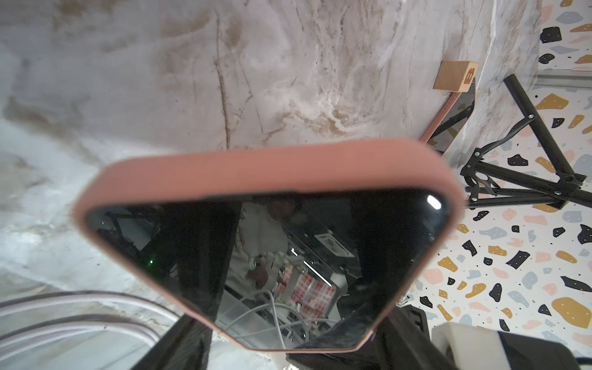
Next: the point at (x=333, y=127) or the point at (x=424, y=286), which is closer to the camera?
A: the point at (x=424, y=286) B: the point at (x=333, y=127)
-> B: the point at (x=333, y=127)
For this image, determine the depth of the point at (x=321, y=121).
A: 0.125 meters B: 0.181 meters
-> B: 0.181 meters
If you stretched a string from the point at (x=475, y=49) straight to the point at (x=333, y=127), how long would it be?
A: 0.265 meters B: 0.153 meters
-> A: 0.265 meters
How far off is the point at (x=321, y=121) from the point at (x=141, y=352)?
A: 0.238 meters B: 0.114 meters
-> A: 0.238 meters
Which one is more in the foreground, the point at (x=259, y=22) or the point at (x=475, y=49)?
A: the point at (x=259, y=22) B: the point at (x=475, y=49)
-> A: the point at (x=259, y=22)
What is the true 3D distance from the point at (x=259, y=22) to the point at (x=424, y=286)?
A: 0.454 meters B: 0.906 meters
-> B: 0.906 meters
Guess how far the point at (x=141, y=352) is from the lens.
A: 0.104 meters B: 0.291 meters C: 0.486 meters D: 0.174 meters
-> D: 0.174 meters
